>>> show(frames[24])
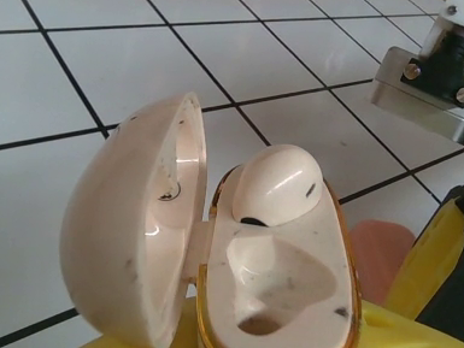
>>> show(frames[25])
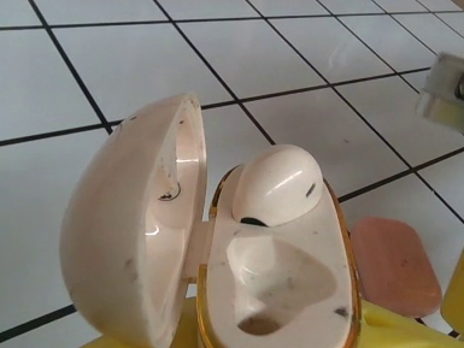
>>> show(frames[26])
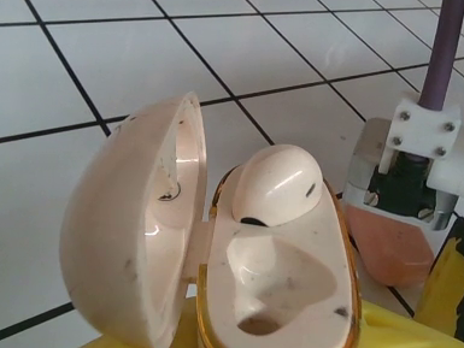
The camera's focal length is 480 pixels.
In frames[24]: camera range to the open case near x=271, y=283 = 7.2 cm.
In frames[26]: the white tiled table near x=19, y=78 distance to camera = 28.4 cm.
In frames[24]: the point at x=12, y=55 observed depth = 30.1 cm.
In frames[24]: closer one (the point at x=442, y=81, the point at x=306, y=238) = The point at x=306, y=238.
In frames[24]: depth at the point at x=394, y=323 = 7.5 cm.
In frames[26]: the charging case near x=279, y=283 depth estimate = 7.3 cm.
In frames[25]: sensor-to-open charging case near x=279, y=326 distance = 6.6 cm.
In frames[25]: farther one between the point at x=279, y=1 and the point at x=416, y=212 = The point at x=279, y=1.
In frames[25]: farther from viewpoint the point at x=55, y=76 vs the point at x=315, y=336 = The point at x=55, y=76.
